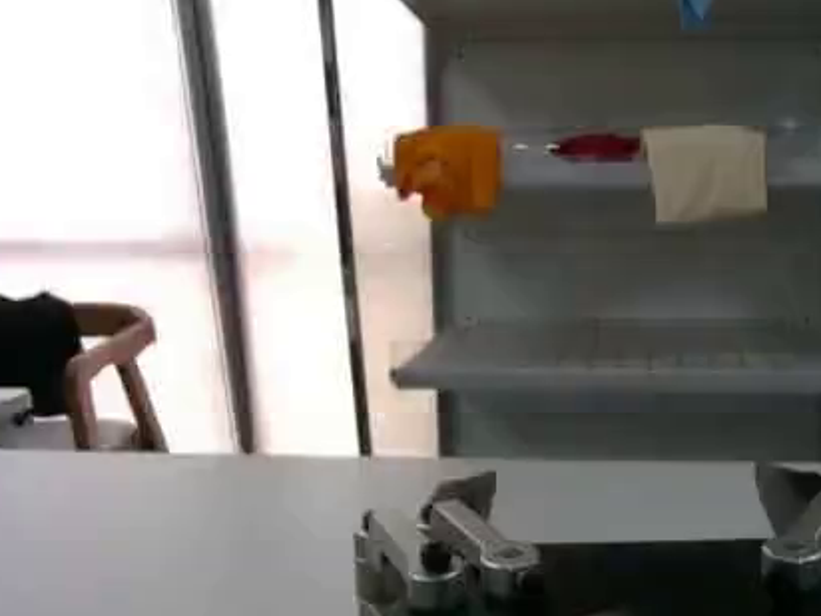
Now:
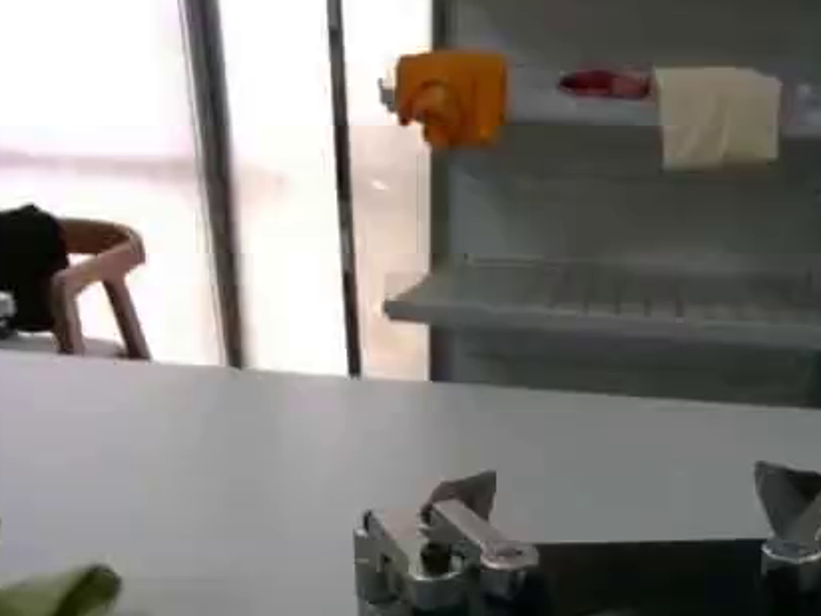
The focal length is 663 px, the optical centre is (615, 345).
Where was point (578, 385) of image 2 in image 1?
[586, 440]
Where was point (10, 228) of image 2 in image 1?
[25, 317]
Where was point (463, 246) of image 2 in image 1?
[465, 309]
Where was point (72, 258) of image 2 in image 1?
[85, 342]
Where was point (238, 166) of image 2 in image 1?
[243, 241]
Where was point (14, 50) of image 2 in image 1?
[31, 148]
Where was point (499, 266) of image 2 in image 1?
[501, 327]
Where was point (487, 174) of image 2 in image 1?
[486, 238]
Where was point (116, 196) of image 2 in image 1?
[126, 278]
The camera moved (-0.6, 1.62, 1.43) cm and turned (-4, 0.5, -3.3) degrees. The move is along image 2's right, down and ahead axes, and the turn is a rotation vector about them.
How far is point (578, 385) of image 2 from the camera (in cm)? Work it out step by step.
In image 1: (586, 440)
Lens distortion: small
Corrected for the turn = (586, 440) rotated by (4, -0.5, 3.3) degrees = (576, 391)
Disparity in y = 391 − 385 = 6 px, too small to triangulate
Depth by eye ≈ 159.5 cm
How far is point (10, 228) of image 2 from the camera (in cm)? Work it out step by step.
In image 1: (25, 317)
Lens distortion: too large to triangulate
Depth by eye ≈ 159.1 cm
